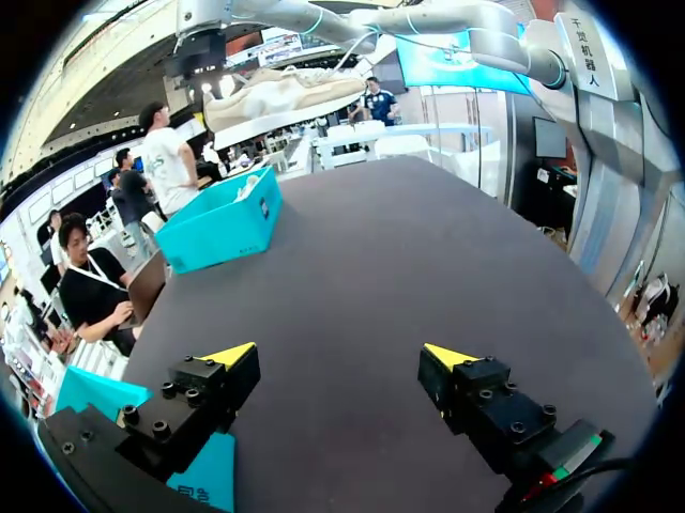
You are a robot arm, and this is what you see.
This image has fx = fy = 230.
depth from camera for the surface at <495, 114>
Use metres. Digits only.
2.087

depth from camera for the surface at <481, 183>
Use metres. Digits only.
1.682

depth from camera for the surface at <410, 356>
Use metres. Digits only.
0.254

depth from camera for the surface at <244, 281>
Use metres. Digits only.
0.442

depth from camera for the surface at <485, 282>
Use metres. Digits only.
0.315

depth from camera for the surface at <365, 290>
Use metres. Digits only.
0.362

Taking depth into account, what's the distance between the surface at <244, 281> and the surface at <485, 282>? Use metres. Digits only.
0.454

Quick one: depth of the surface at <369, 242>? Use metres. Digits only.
0.470

